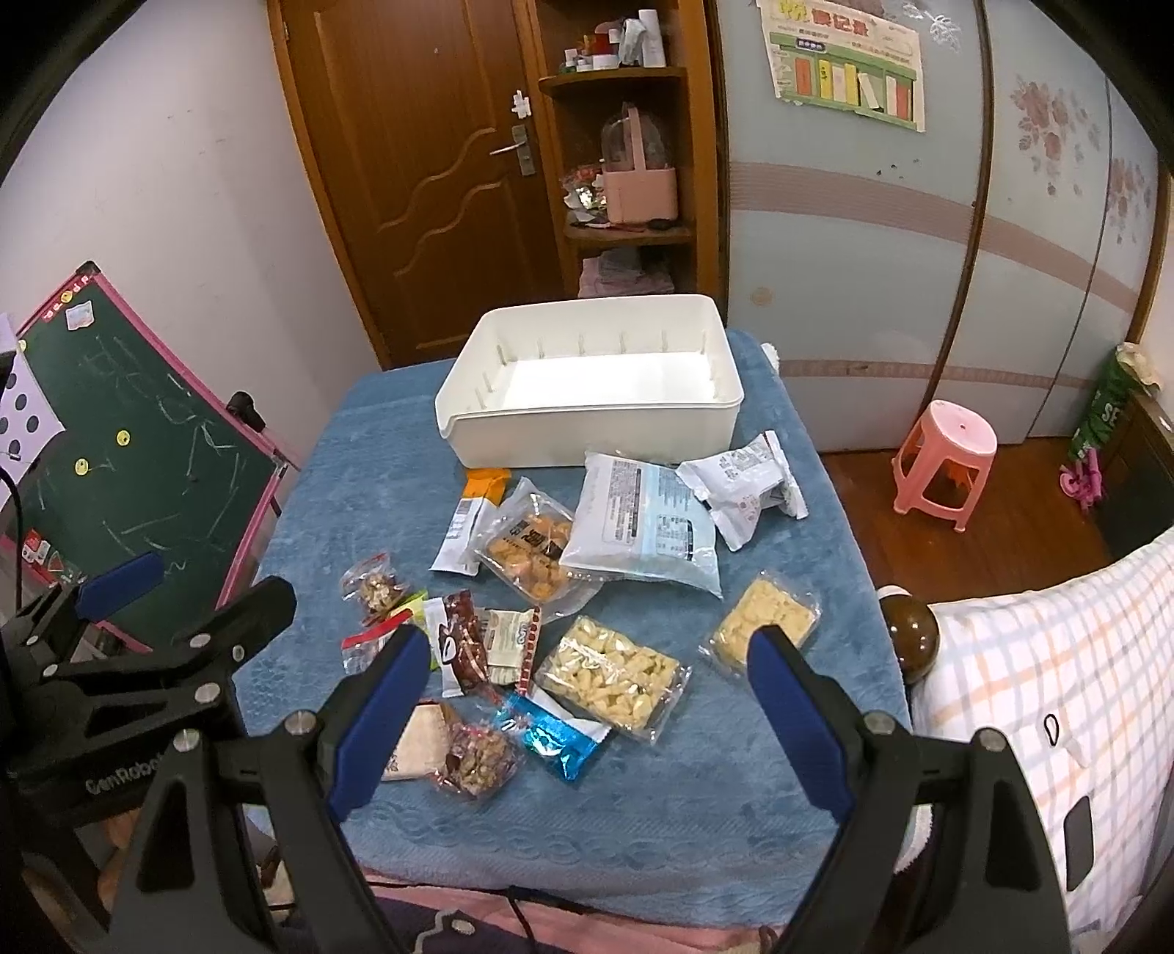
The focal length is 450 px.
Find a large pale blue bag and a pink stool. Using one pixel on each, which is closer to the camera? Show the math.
Large pale blue bag: at (642, 525), depth ~ 35.9 cm
Pink stool: at (946, 456), depth ~ 94.4 cm
Depths: 35.9 < 94.4
Closer: large pale blue bag
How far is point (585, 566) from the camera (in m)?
0.335
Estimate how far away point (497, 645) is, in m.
0.333
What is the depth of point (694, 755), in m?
0.279
